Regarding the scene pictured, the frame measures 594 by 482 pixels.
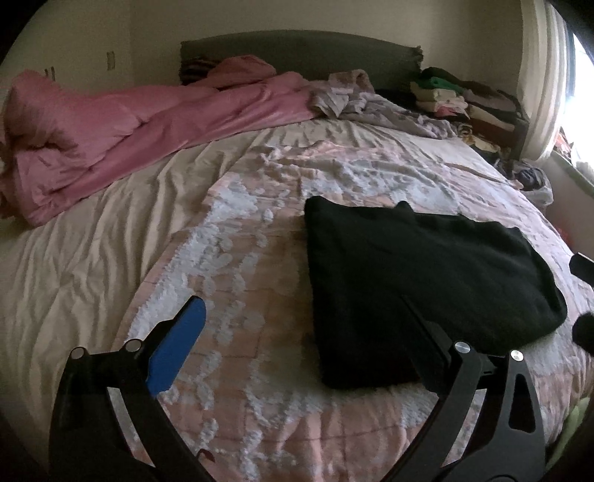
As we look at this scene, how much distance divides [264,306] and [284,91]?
911 millimetres

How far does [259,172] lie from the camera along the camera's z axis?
1.426 feet

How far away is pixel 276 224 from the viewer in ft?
0.983

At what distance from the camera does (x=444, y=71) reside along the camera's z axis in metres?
1.139

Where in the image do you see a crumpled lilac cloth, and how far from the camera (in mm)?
(371, 100), 906 mm

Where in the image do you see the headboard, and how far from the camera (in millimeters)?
[297,52], 1400 millimeters

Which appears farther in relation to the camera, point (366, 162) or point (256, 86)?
point (256, 86)

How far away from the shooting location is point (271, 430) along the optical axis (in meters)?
0.124

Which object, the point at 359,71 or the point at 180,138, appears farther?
the point at 359,71

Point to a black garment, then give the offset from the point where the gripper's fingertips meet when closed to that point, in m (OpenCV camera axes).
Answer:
[416, 282], offset (0.123, 0.012, 0.078)

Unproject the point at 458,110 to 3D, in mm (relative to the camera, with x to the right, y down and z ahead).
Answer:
(1190, -924, 1176)

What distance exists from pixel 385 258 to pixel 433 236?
0.114 meters

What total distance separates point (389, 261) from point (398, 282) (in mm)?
28

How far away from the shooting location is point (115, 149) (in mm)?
458

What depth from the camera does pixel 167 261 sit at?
24.9cm

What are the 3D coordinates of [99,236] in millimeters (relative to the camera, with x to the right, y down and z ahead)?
(-345, 0, 291)

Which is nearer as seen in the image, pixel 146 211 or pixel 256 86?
pixel 146 211

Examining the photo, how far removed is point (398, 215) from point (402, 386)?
0.733 feet

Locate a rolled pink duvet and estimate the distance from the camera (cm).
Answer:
(123,126), 44.2 cm

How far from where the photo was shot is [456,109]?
1.179 metres

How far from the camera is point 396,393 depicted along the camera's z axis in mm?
147
